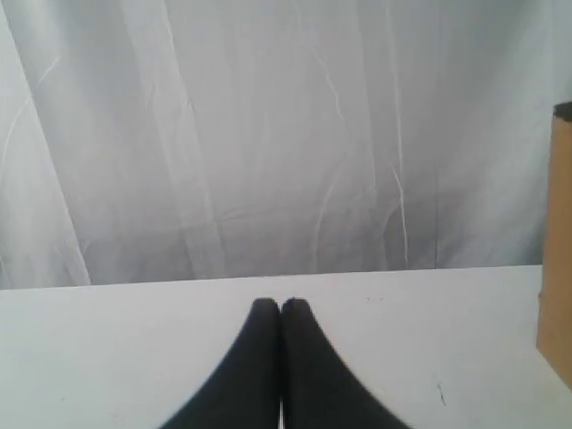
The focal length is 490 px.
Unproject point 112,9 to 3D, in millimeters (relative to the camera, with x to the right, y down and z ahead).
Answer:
(-251, -297, 711)

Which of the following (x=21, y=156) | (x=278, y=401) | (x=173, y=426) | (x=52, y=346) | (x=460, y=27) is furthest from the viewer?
(x=21, y=156)

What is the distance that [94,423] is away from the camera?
50.1 centimetres

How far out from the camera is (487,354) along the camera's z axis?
21.46 inches

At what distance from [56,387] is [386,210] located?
53.3cm

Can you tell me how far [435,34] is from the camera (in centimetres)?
70.6

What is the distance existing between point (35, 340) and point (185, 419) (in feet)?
2.222

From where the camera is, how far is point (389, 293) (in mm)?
682

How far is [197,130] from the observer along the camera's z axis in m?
0.778

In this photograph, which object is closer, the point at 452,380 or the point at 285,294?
the point at 452,380

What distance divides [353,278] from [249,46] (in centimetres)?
37.4

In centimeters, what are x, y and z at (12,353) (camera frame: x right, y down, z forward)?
(-34.6, 17.6, 63.0)

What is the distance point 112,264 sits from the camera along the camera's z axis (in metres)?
0.879

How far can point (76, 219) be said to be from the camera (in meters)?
0.850

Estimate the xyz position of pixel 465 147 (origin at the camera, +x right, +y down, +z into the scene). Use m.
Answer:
(0.275, -0.103, 0.768)

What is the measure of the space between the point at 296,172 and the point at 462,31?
1.028ft

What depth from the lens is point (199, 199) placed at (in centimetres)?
82.3

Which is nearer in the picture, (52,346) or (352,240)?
(52,346)

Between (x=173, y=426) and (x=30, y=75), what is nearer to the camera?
(x=173, y=426)

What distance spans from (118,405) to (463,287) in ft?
1.496

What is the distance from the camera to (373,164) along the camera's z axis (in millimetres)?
788

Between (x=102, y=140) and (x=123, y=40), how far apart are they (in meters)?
0.162

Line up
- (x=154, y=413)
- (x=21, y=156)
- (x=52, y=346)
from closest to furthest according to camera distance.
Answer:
(x=154, y=413)
(x=52, y=346)
(x=21, y=156)
